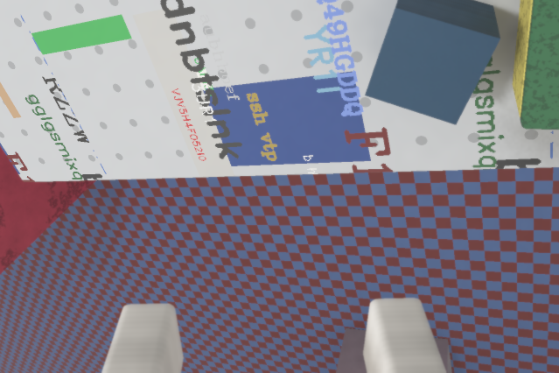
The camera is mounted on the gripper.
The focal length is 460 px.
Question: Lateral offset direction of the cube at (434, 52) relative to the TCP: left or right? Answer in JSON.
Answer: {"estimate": "right"}

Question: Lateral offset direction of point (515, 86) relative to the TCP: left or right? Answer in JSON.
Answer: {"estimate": "right"}

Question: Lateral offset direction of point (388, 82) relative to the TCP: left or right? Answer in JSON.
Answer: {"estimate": "right"}

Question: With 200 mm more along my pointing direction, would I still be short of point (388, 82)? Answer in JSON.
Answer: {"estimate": false}

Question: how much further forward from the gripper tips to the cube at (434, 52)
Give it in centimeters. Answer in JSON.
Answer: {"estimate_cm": 10.9}

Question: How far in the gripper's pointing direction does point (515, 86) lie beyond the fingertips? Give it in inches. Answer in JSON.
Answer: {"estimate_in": 4.9}

